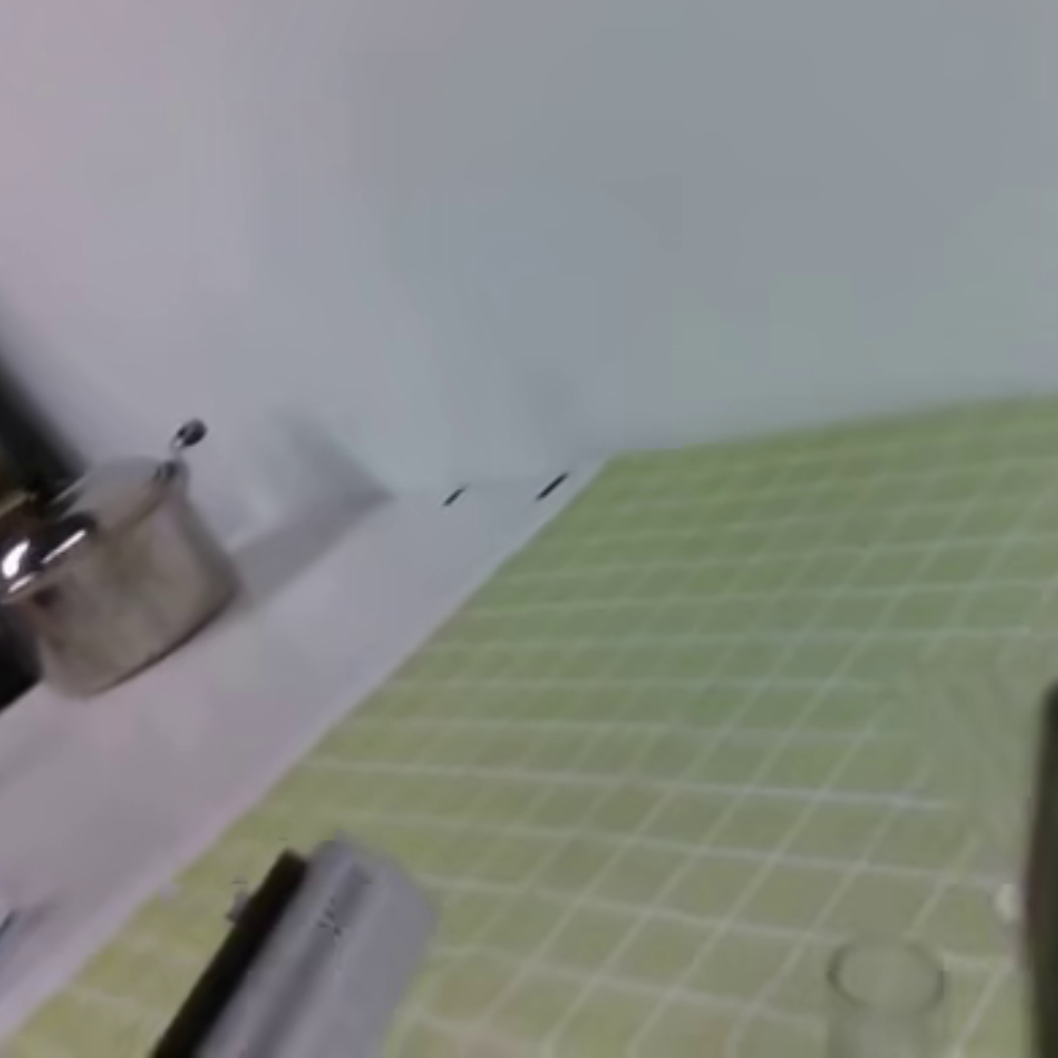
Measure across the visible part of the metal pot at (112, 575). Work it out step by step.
True span ≈ 17.0 cm
Edges: (70, 488), (172, 645)
Span in the image = √((172 - 70)² + (645 - 488)²) = 187 px
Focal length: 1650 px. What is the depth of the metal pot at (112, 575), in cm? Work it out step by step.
Distance = focal length · true span / span in the image = 1650 · 17.0 / 187 = 150.0 cm
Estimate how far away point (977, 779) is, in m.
0.693
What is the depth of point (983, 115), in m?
0.931
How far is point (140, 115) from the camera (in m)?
1.453
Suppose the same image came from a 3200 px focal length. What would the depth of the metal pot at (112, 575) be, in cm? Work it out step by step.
Distance = focal length · true span / span in the image = 3200 · 17.0 / 187 = 290.9 cm
